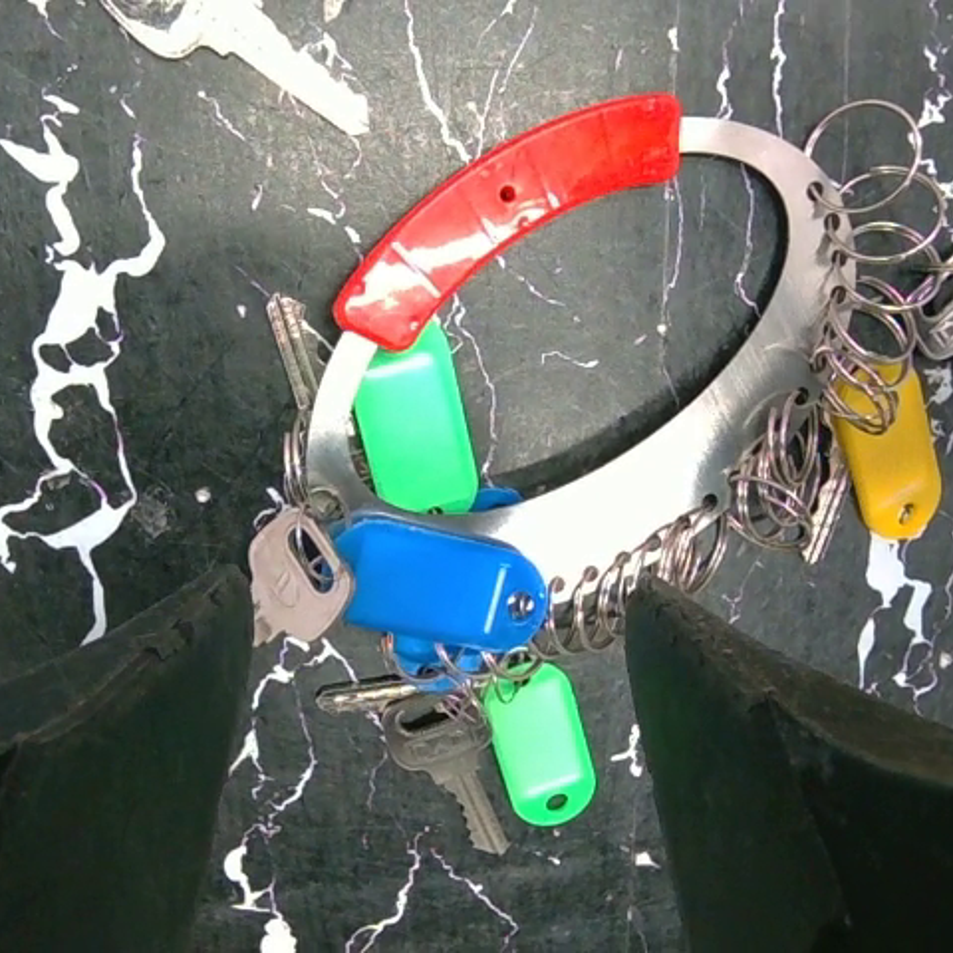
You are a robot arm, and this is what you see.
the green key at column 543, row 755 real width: 2 cm
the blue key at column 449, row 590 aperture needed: 2 cm
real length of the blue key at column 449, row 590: 4 cm
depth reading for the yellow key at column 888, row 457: 21 cm
